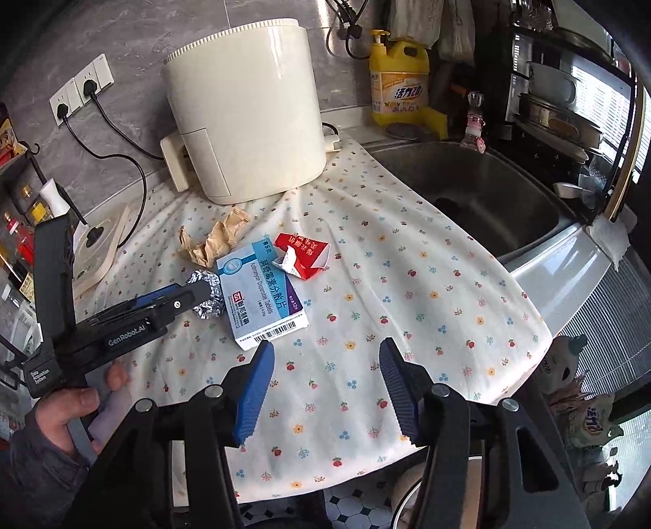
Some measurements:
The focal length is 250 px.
Q: Where in the image do you see a cream air fryer, and how far from the camera (in mm)?
A: (244, 122), 251 mm
Q: Where in the image can you see the box?
A: (261, 293)
Q: Which one's nearer, the surface at (139, 175) or the surface at (476, 354)?
A: The surface at (476, 354).
Q: Please tell me the depth of the steel sink near (468, 191) as seen from the camera. In mm, please. No need to be exact.
A: Its depth is about 481 mm.
Q: Find a yellow detergent bottle and give the pixel.
A: (399, 86)
Q: Which sits further from the lens, the surface at (198, 238) or the surface at (382, 159)?
A: It's the surface at (382, 159).
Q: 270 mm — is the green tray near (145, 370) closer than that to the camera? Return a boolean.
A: I can't find the green tray in this picture.
